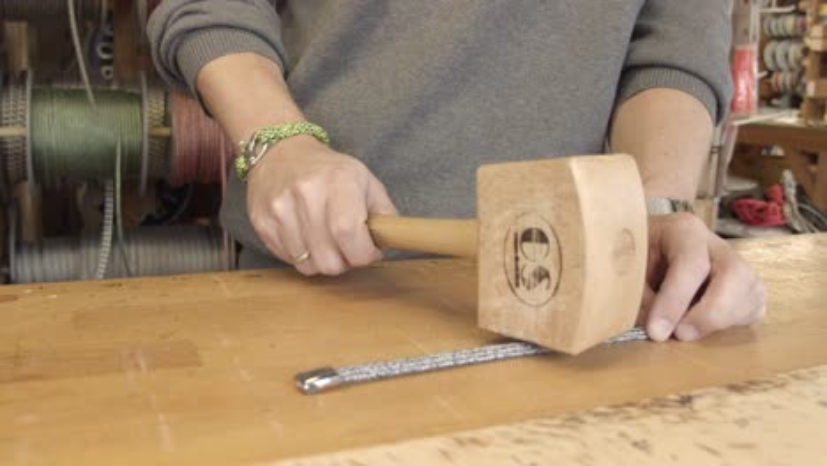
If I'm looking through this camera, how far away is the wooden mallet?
77 cm
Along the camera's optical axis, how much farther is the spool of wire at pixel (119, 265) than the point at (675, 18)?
51 cm
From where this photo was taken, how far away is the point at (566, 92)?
105 cm
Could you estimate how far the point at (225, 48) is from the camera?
97 cm
